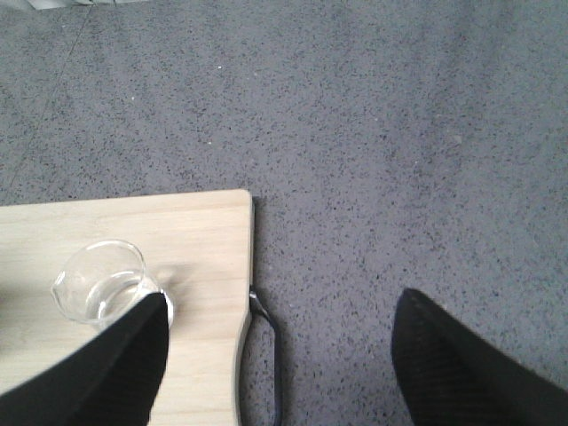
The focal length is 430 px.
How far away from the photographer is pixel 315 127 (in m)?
0.406

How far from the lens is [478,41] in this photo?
0.458 m

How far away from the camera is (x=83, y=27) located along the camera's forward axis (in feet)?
1.789

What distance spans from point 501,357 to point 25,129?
0.478 metres

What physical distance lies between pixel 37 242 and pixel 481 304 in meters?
0.322

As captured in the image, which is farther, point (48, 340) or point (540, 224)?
point (540, 224)

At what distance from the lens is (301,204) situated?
0.353 metres

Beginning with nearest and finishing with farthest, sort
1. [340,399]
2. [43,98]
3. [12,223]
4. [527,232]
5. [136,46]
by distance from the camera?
[340,399], [527,232], [12,223], [43,98], [136,46]

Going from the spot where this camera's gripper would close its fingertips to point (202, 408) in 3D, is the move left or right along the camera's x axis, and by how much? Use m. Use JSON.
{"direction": "left", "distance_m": 0.049}

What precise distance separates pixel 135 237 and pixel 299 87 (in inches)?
8.79

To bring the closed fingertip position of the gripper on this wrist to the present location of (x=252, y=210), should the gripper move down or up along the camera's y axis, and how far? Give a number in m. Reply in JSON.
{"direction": "up", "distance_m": 0.026}

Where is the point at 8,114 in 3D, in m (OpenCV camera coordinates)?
(-0.289, -0.093, 0.455)

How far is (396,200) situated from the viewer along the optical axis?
348 millimetres

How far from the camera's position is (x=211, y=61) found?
0.480 meters

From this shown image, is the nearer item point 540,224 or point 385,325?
point 385,325

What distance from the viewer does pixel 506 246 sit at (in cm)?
31.5

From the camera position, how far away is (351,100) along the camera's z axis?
423mm

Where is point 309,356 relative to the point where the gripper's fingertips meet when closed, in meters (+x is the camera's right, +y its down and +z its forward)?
(0.014, 0.066, 0.163)

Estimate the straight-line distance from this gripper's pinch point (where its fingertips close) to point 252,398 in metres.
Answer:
0.175

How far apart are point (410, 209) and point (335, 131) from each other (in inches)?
4.16

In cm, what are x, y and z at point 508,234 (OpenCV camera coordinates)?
(16.2, 2.3, 32.0)

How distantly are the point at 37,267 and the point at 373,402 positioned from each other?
0.818ft

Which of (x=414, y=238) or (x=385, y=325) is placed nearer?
(x=385, y=325)

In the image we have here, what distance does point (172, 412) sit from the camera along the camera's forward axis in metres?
0.250

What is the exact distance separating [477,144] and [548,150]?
0.055 meters

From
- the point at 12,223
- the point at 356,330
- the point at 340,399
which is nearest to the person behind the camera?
the point at 340,399

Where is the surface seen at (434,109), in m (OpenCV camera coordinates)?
(0.137, -0.087, 0.405)
